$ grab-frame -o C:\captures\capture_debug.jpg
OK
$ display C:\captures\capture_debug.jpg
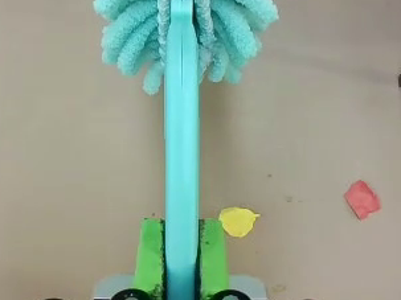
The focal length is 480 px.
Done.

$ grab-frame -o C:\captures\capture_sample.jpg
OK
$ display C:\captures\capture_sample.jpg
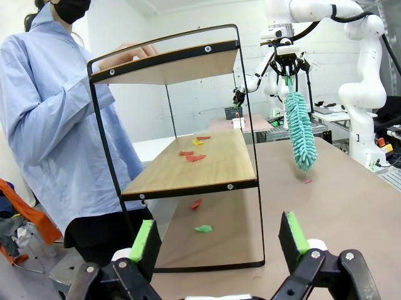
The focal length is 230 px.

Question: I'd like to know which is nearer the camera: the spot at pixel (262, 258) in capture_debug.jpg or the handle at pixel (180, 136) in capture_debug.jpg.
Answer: handle at pixel (180, 136) in capture_debug.jpg

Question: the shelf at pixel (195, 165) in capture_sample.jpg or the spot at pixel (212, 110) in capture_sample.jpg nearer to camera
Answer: shelf at pixel (195, 165) in capture_sample.jpg

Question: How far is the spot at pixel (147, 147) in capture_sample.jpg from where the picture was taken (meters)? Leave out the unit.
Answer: 1.410

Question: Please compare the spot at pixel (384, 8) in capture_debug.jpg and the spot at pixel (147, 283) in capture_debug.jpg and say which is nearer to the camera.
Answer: spot at pixel (147, 283) in capture_debug.jpg

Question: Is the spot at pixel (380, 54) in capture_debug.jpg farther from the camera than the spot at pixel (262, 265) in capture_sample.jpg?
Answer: Yes.

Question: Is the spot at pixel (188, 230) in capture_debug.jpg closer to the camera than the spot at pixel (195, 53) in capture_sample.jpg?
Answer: Yes.

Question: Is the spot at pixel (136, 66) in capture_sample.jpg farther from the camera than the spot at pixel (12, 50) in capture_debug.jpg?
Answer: No.

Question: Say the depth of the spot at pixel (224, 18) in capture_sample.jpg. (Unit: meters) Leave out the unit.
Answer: 3.248

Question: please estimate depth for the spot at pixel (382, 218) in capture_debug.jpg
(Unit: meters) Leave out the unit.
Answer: 0.401

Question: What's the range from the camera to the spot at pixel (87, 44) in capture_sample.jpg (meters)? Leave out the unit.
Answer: 1.668

